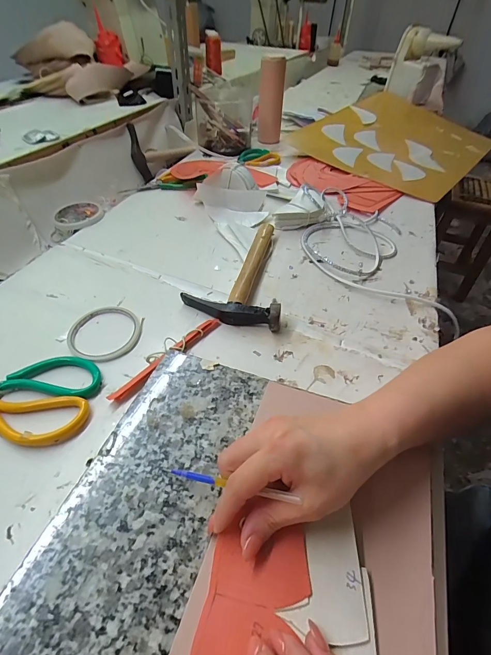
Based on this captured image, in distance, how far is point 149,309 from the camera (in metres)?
0.453

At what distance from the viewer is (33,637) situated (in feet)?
0.691

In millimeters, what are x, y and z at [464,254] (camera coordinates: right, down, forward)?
(1199, -397, 1816)

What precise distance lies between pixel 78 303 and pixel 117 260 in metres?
0.104

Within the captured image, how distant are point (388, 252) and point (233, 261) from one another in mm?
269

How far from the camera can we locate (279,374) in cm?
38.5

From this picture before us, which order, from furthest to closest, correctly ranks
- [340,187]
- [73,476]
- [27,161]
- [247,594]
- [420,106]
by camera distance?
[420,106] → [340,187] → [27,161] → [73,476] → [247,594]

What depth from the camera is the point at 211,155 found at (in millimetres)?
837

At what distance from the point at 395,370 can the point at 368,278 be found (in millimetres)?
179

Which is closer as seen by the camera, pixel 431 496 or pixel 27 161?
pixel 431 496

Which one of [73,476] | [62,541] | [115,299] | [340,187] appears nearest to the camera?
[62,541]

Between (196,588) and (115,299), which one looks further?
(115,299)

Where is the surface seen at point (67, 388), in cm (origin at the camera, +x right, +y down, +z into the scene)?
(-19.1, 6.5, 35.6)

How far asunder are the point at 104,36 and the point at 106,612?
1.293 metres

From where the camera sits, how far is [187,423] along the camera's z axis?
314mm

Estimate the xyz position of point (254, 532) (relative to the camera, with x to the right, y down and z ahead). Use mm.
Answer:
(6, 144, 233)

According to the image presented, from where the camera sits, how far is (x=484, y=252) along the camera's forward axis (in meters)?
1.555

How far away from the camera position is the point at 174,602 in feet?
0.735

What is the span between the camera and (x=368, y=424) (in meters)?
0.248

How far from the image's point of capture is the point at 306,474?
21.9cm

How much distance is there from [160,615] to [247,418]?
6.09 inches

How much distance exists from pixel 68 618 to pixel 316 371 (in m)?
0.298

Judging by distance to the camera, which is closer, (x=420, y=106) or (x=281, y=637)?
(x=281, y=637)
